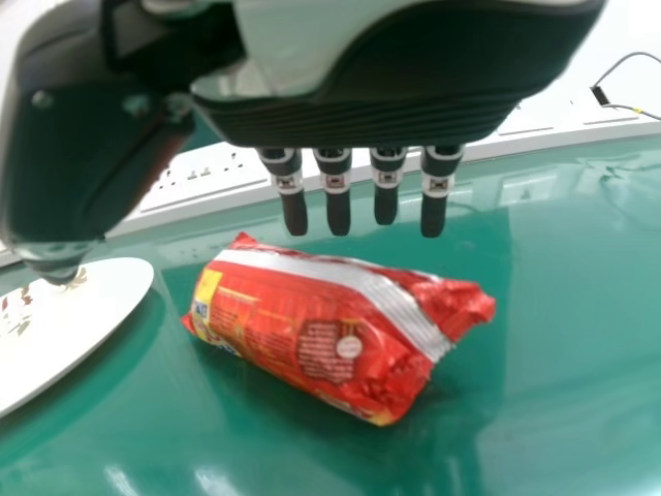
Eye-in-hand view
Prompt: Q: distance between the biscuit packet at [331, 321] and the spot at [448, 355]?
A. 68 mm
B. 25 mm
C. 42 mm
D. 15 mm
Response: A

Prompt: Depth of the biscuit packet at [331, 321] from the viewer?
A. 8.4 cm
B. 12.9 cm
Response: B

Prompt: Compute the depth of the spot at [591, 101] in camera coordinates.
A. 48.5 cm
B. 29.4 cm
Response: A

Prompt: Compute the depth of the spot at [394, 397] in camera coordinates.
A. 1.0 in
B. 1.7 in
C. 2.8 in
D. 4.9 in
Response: D

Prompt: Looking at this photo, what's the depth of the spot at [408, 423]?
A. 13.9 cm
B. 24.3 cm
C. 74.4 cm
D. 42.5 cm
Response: A

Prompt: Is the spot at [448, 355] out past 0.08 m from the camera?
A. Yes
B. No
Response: A

